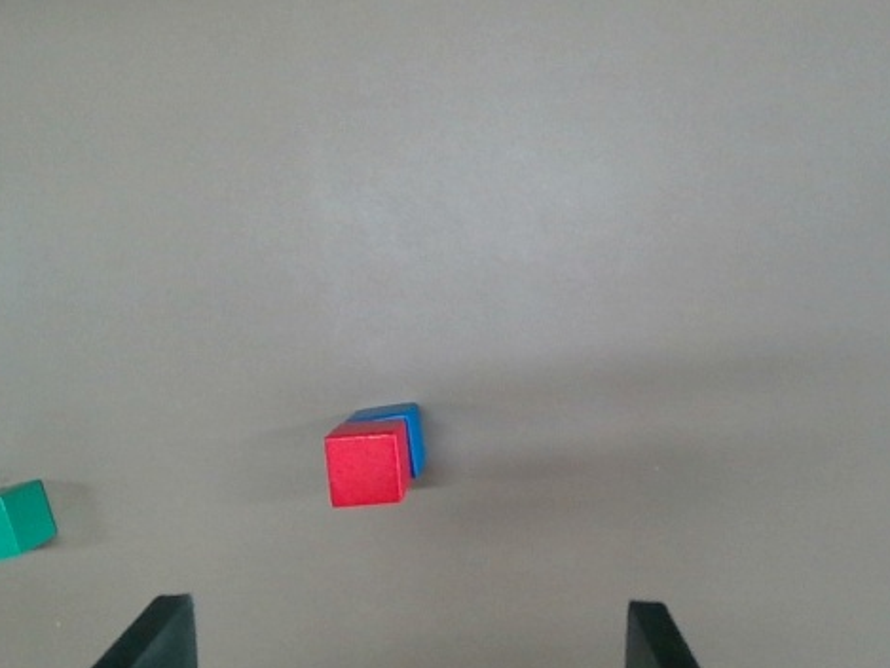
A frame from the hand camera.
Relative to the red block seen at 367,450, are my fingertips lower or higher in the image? lower
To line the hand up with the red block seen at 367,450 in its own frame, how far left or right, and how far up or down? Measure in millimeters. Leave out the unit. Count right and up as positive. [-52, -45]
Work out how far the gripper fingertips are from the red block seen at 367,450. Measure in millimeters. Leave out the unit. 328
